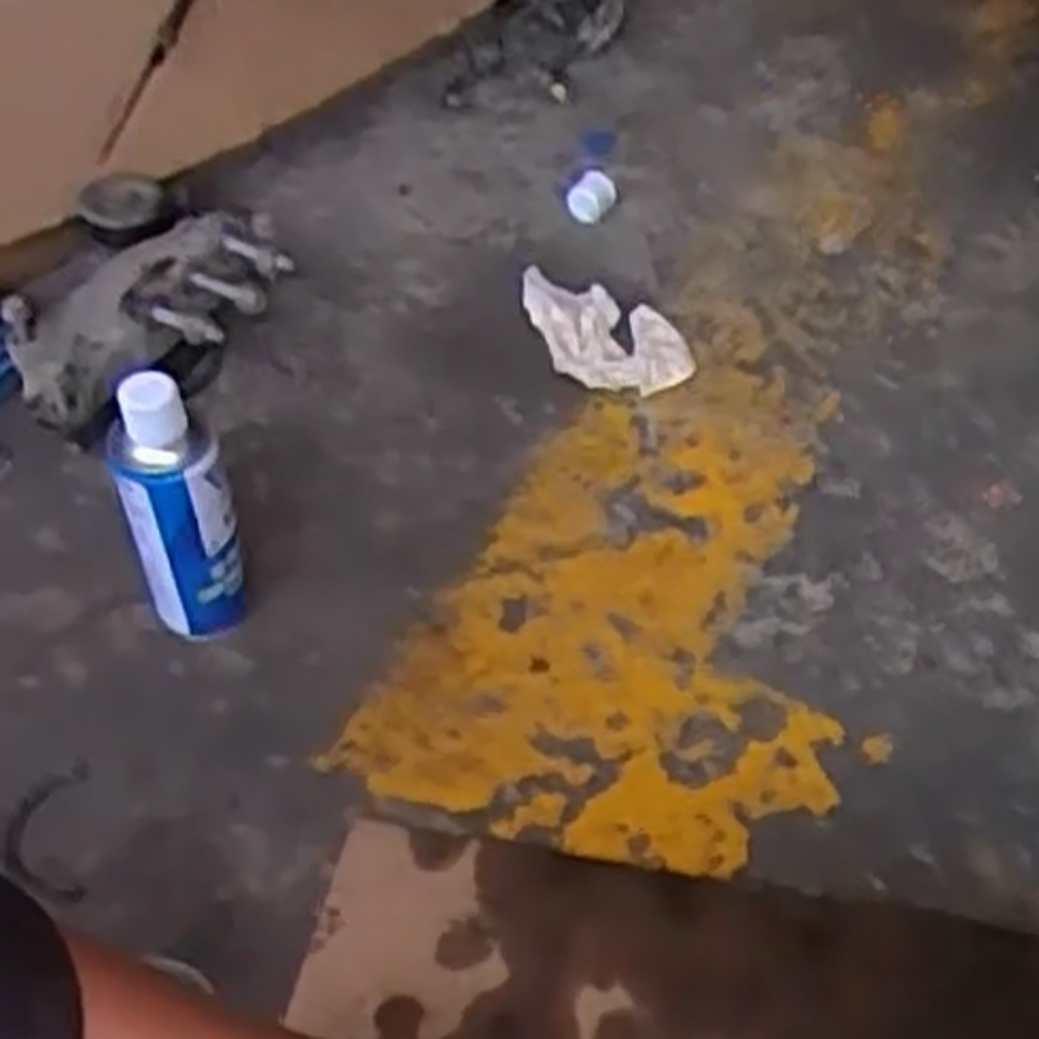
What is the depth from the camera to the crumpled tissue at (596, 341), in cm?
121.0
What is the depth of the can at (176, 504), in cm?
96.8
